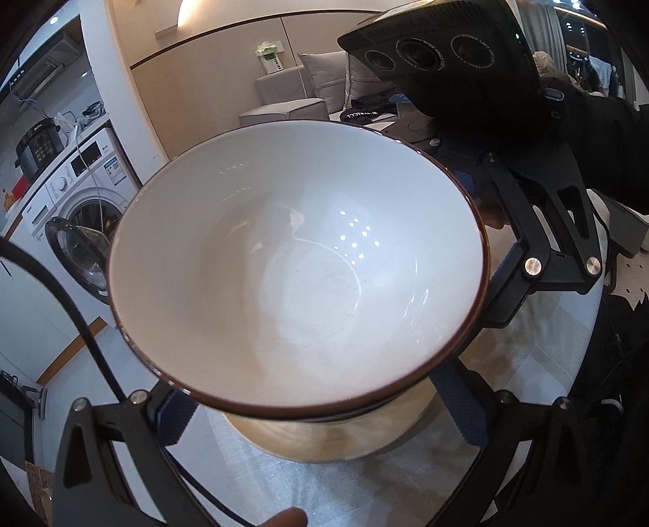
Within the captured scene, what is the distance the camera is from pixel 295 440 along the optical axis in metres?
0.14

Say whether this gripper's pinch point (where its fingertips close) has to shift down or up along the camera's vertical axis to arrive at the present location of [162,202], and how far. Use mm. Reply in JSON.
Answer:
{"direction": "up", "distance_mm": 63}

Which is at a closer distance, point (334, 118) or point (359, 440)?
point (359, 440)

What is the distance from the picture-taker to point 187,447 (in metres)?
0.16

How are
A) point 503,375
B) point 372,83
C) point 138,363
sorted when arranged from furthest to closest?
point 372,83, point 138,363, point 503,375

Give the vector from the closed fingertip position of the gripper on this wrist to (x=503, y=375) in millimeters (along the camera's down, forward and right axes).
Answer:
(48, 13, 141)

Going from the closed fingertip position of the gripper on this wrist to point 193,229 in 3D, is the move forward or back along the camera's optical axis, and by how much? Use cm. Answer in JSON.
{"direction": "back", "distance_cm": 2.8}

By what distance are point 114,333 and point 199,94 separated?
1472 millimetres

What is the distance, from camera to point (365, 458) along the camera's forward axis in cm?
13.4

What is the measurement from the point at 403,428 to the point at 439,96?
19.4 centimetres

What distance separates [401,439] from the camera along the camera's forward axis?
138mm

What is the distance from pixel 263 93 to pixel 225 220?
5.291 feet

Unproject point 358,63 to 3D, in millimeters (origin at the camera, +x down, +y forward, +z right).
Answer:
(-1164, 1035, 204)

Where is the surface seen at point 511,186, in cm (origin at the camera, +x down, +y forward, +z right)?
(-3.5, 7.9, 8.0)

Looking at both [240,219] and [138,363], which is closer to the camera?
[240,219]

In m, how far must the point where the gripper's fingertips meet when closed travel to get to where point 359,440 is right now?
0.08

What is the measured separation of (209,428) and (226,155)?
0.697 ft

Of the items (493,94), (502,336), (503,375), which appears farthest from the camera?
(502,336)

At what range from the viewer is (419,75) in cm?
8.7

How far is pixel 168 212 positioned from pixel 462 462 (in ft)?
0.74

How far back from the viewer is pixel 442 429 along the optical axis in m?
0.13

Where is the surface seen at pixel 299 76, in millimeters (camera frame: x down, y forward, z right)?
(-1249, 1251, -151)

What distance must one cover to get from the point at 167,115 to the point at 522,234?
1.70 meters

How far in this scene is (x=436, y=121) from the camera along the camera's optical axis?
0.12 m

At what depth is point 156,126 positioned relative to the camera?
107.8cm

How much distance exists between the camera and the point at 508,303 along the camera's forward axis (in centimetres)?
7.3

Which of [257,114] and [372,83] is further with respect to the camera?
[372,83]
